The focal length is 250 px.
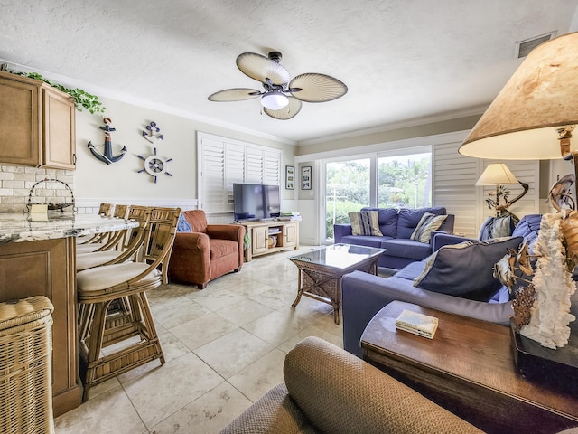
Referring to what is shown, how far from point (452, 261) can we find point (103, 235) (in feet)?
9.94

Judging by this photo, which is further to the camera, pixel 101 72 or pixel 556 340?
pixel 101 72

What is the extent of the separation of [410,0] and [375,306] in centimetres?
206

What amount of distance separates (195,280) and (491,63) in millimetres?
3943

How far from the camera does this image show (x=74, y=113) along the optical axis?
288 centimetres

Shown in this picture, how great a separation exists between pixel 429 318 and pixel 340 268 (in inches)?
47.4

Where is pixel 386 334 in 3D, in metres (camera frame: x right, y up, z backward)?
(0.34, -0.41, -0.89)

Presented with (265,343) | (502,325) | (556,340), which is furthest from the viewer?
(265,343)

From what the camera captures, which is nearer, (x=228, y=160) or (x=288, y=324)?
(x=288, y=324)

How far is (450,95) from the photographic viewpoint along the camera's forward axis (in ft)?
11.1

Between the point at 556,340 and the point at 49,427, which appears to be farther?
the point at 49,427

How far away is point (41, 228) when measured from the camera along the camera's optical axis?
117 centimetres

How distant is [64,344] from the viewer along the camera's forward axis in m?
1.24

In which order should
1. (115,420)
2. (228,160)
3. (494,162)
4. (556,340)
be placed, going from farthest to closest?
(228,160)
(494,162)
(115,420)
(556,340)

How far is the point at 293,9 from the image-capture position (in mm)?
1860

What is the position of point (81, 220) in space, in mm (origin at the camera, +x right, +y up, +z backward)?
(-1370, -21, -1681)

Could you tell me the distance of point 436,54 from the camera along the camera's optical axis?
2.44m

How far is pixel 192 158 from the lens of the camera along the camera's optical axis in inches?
163

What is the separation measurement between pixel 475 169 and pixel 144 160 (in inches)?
194

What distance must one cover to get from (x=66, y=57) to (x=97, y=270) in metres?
2.38

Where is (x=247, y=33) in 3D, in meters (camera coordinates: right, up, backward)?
(-0.35, 1.53, -2.11)

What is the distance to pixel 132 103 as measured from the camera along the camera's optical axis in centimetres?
345

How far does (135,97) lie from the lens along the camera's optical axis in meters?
3.42
